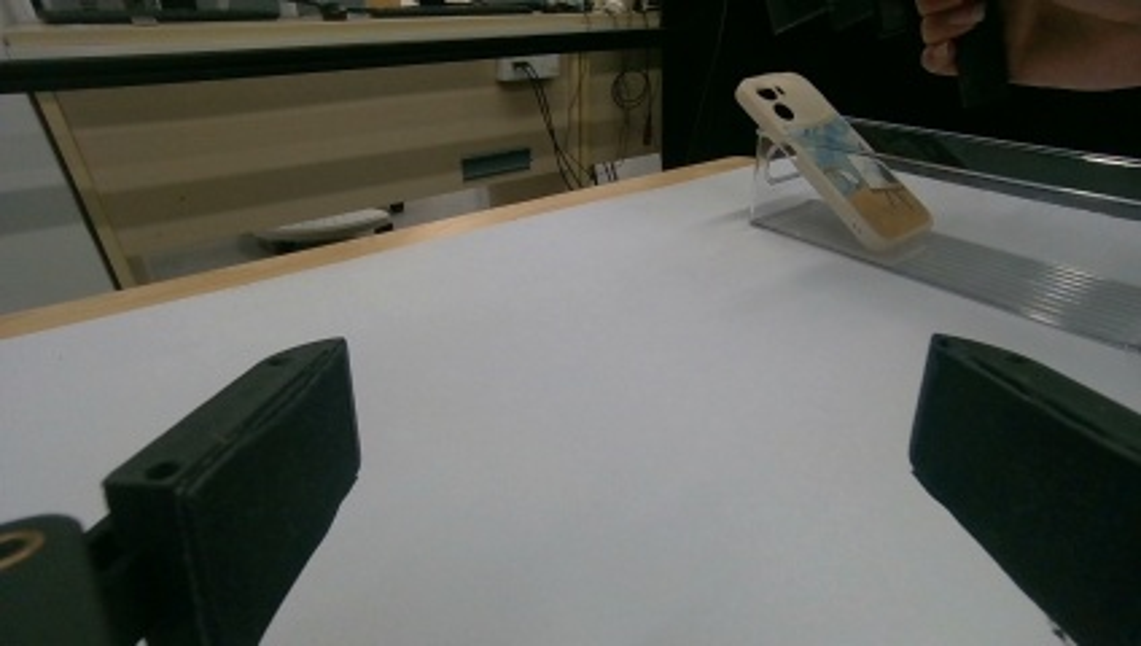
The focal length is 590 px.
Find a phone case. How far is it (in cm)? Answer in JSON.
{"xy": [881, 211], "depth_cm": 40.8}
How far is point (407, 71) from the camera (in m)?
1.375
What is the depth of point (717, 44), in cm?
134.3
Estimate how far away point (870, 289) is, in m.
0.362
